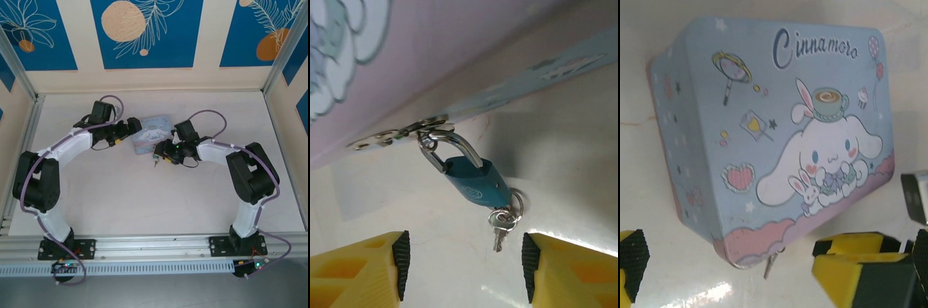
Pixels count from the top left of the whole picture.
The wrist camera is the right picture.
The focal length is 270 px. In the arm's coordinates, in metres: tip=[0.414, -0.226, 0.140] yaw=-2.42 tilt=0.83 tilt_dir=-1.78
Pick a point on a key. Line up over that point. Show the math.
Key: pixel (770, 265)
Going straight down, the gripper lands at: (711, 216)
Gap right in the image ≈ 0.093 m
Gap up in the image ≈ -0.076 m
Image right, in the arm's axes = (cos(yaw), sin(yaw)) = (cos(-2.42), sin(-2.42)) = (-0.751, -0.661)
Image up, in the arm's axes = (-sin(yaw), cos(yaw)) = (0.661, -0.751)
Move = gap right × image right + gap up × image up = 0.093 × (-0.751, -0.661) + (-0.076) × (0.661, -0.751) = (-0.120, -0.004) m
Goal = tip + move = (0.414, -0.226) + (-0.120, -0.004) = (0.294, -0.230) m
Distance to move = √((-0.120)² + (-0.004)²) = 0.120 m
Lined up before the move (within 0.02 m)? 0.120 ≥ 0.02, so no
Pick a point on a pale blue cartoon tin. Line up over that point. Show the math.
Pale blue cartoon tin: pixel (774, 117)
Going straight down, the gripper lands at: (711, 216)
Gap right in the image ≈ 0.034 m
Gap up in the image ≈ 0.050 m
Image right, in the arm's axes = (cos(yaw), sin(yaw)) = (cos(-2.42), sin(-2.42)) = (-0.751, -0.661)
Image up, in the arm's axes = (-sin(yaw), cos(yaw)) = (0.661, -0.751)
Move = gap right × image right + gap up × image up = 0.034 × (-0.751, -0.661) + 0.050 × (0.661, -0.751) = (0.008, -0.060) m
Goal = tip + move = (0.414, -0.226) + (0.008, -0.060) = (0.422, -0.286) m
Distance to move = √(0.008² + (-0.060)²) = 0.061 m
Lined up before the move (within 0.02 m)? 0.061 ≥ 0.02, so no
